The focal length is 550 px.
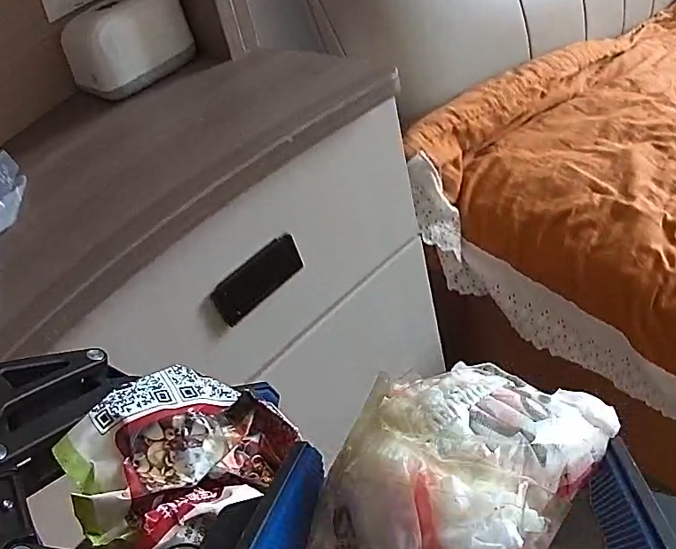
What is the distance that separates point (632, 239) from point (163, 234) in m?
0.512

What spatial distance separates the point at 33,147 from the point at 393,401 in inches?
22.20

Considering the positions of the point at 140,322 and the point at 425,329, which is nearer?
the point at 140,322

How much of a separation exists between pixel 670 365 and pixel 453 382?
1.838 ft

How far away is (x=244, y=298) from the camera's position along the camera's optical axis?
391 mm

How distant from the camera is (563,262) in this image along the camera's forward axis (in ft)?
2.010

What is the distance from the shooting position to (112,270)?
29.6 centimetres

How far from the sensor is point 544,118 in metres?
0.773

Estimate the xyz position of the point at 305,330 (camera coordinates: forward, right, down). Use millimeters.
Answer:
(453, -28, 46)

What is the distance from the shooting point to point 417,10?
660 millimetres

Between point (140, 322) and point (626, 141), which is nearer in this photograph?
point (140, 322)

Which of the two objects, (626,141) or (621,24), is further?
(621,24)

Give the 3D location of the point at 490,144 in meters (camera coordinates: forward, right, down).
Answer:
(0.741, 0.211, -0.188)

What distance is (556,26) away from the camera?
811 mm

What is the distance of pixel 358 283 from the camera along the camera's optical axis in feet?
1.576

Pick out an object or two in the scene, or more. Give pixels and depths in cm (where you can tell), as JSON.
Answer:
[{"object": "packet", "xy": [172, 446]}, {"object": "nightstand", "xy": [191, 162], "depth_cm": 35.6}, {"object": "tissue box", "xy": [127, 42], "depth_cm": 48.0}, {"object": "clear plastic bag", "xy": [467, 501]}]

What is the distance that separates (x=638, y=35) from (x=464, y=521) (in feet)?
3.981

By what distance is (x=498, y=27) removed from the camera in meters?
0.734
